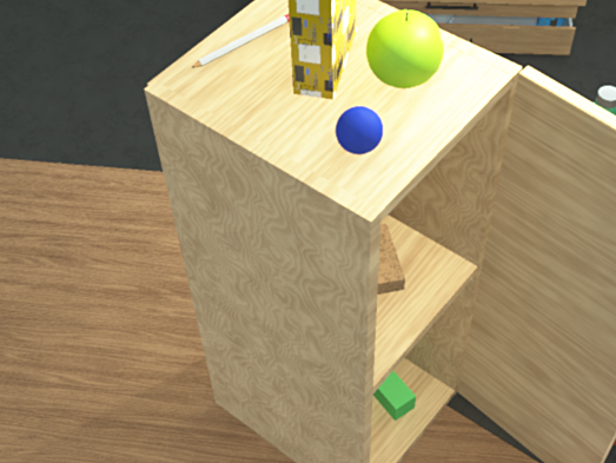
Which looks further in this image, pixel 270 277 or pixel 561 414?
pixel 561 414

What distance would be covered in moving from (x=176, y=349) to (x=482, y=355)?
479 mm

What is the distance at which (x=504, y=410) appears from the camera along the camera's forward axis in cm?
131.1

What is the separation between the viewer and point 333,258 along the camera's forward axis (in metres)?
0.87

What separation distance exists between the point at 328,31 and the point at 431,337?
2.011 ft

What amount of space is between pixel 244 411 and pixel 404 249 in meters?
0.36

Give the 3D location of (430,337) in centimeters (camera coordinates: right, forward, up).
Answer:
(17.3, 132.0, -15.0)

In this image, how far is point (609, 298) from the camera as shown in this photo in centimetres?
99.6

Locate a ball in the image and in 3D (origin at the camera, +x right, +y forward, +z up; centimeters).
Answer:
(359, 130), at (4.5, 80.8, 8.7)

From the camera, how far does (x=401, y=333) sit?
1079 millimetres

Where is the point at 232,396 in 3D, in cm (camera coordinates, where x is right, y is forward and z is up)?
(-10.7, 132.2, -23.4)

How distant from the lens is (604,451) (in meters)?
1.18

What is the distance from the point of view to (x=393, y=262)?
1116 millimetres

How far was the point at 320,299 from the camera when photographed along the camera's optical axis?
0.95 m

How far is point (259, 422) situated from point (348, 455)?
186 millimetres

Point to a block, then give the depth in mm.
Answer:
(395,396), 1331 mm

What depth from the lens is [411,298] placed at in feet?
3.64

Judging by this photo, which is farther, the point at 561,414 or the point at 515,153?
the point at 561,414
